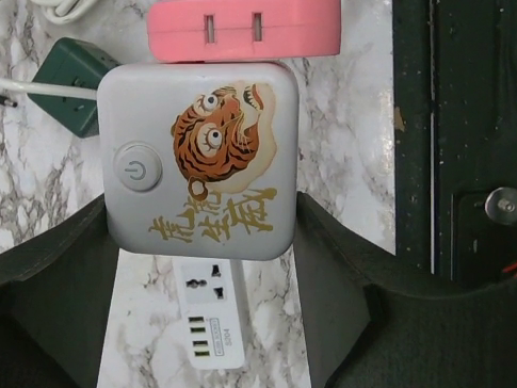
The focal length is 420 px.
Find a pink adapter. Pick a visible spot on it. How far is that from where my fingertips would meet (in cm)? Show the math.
Where the fingertips would meet: at (206, 203), depth ≈ 14.9 cm
Pink adapter: at (246, 28), depth ≈ 11.2 cm
Forward = object depth − fingertip depth = 11.2 − 14.9 = -3.7 cm
Right of the fingertips ≈ 1.3 cm
Down from the fingertips ≈ -5.2 cm
Distance = √(forward² + right² + down²) = √((-3.7)² + 1.3² + (-5.2)²) = 6.5 cm
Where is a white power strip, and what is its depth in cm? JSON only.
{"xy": [211, 284], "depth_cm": 34.2}
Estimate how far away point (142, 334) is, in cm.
39.3
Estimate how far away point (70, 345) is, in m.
0.096
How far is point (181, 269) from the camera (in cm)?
34.4
